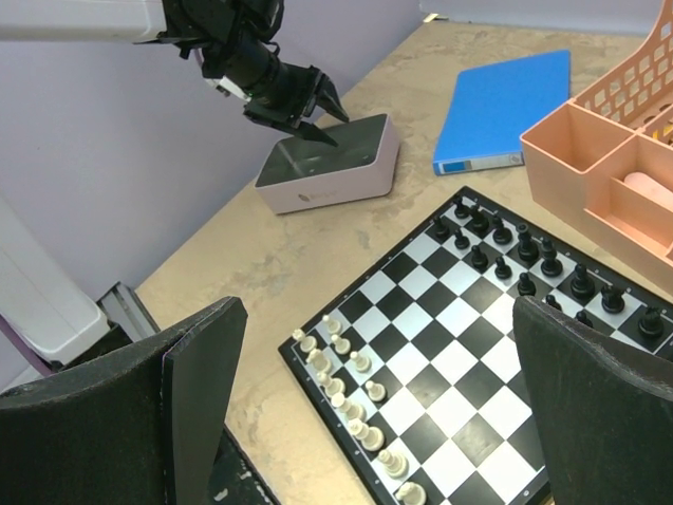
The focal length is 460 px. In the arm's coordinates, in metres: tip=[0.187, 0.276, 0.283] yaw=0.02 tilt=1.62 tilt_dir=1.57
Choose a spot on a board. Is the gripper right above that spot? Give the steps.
Board: at (422, 314)
Spot straight below the gripper: (517, 498)
Gap right in the picture ≈ -0.060 m
Gap up in the picture ≈ 0.171 m
Picture right, in the arm's axes = (cos(yaw), sin(yaw)) = (cos(0.02), sin(0.02)) = (1.000, 0.020)
Picture up, in the arm's axes = (-sin(yaw), cos(yaw)) = (-0.020, 1.000)
Move = gap right × picture right + gap up × picture up = -0.060 × (1.000, 0.020) + 0.171 × (-0.020, 1.000) = (-0.063, 0.170) m
Target = tip + move = (0.187, 0.276) + (-0.063, 0.170) = (0.124, 0.446) m
Distance to move = √((-0.063)² + 0.170²) = 0.181 m
Lined up (within 0.02 m)? 0.181 ≥ 0.02, so no
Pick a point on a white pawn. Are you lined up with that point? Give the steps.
White pawn: at (369, 435)
Spot straight below the gripper: (517, 498)
Gap right in the picture ≈ -0.111 m
Gap up in the picture ≈ 0.056 m
Picture right, in the arm's axes = (cos(yaw), sin(yaw)) = (cos(0.02), sin(0.02)) = (1.000, 0.020)
Picture up, in the arm's axes = (-sin(yaw), cos(yaw)) = (-0.020, 1.000)
Move = gap right × picture right + gap up × picture up = -0.111 × (1.000, 0.020) + 0.056 × (-0.020, 1.000) = (-0.112, 0.054) m
Target = tip + move = (0.187, 0.276) + (-0.112, 0.054) = (0.075, 0.330) m
Distance to move = √((-0.112)² + 0.054²) = 0.124 m
Lined up (within 0.02 m)? 0.124 ≥ 0.02, so no
